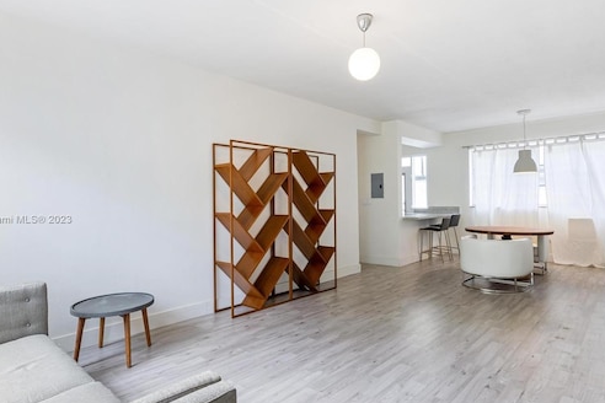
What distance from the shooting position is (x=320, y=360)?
263 centimetres

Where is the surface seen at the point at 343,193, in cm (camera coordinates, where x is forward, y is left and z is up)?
(561, -64, 11)

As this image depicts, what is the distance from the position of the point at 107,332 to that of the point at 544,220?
6.91 metres

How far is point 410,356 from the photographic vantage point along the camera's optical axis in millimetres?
2660

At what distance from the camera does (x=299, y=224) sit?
4.89 meters

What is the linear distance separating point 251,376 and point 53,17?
298 cm

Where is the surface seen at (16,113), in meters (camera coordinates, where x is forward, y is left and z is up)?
(2.71, 2.08, 0.63)

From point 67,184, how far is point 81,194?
0.42ft

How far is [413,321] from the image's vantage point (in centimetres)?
345

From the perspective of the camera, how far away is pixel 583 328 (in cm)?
313

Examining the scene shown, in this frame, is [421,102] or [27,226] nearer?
[27,226]

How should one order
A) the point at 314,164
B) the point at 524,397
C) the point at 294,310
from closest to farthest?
the point at 524,397
the point at 294,310
the point at 314,164

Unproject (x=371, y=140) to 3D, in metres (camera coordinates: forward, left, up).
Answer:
(6.66, -1.28, 1.10)

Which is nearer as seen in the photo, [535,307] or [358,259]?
[535,307]

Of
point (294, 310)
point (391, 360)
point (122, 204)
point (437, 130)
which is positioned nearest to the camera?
point (391, 360)

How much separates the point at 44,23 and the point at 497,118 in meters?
6.34

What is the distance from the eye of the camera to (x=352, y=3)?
2.57 meters

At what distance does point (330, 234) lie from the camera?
5.43m

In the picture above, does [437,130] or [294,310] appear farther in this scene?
[437,130]

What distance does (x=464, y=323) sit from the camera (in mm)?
3335

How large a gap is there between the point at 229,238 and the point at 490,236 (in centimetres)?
419

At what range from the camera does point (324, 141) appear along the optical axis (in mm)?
5303

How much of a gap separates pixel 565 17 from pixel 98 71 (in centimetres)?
375
